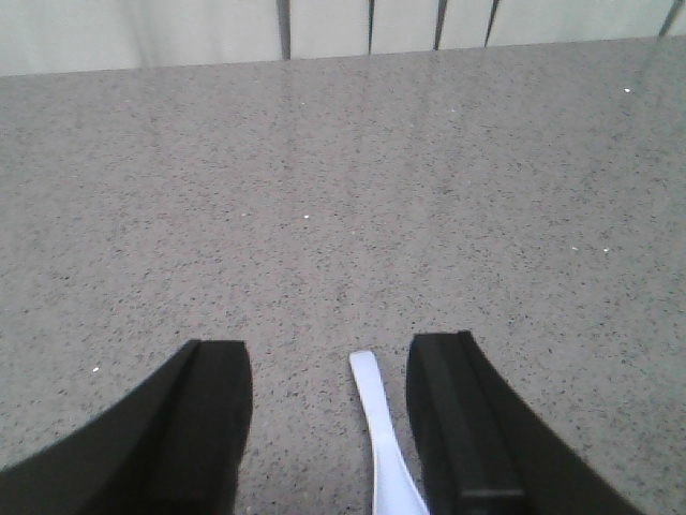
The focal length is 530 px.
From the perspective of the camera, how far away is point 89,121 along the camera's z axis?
545mm

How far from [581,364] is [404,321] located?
123mm

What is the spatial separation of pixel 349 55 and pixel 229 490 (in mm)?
606

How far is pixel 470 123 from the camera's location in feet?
1.787

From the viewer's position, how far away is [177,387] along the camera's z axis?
92 mm

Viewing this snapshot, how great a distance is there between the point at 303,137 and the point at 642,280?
1.056ft

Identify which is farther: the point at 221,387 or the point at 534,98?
the point at 534,98

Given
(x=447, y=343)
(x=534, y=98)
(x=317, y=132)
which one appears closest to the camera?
(x=447, y=343)

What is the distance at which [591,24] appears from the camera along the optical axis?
650 millimetres

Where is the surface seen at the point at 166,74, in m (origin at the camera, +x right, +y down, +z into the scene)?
(-0.185, -0.181, 0.606)

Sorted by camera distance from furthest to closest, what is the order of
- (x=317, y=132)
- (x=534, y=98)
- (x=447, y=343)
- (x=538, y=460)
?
(x=534, y=98)
(x=317, y=132)
(x=447, y=343)
(x=538, y=460)

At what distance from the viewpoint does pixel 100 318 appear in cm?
38.9

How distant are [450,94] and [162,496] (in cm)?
56.3

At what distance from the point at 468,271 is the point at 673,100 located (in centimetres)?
34.6

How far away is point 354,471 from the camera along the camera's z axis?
1.050 feet

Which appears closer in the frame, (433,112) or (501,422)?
(501,422)

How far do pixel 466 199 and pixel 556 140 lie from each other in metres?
0.132

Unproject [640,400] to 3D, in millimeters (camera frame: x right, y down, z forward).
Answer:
(205, 110, 349)

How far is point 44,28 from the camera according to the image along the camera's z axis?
22.49 inches

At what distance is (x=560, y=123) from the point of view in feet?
1.779

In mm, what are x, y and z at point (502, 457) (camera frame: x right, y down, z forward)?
(25, 33, 77)

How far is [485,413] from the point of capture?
0.087 metres

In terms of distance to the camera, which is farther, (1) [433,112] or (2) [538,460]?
(1) [433,112]
